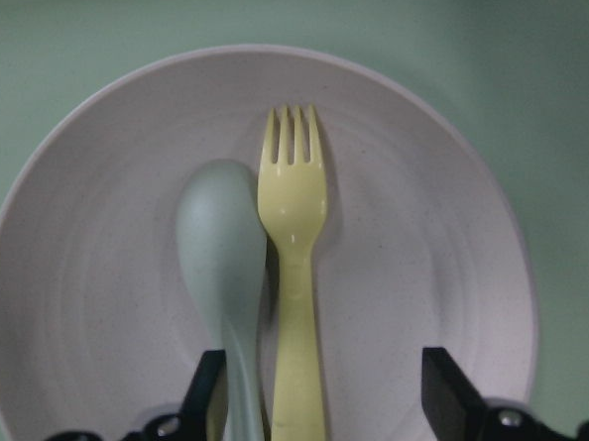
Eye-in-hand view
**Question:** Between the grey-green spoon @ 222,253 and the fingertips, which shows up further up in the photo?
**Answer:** the grey-green spoon @ 222,253

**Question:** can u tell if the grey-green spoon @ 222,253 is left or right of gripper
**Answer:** left

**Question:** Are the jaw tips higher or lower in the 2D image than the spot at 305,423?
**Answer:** higher

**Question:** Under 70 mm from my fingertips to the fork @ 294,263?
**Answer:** yep

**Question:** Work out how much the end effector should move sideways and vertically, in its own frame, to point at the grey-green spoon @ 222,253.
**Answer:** 36 mm left / 39 mm up

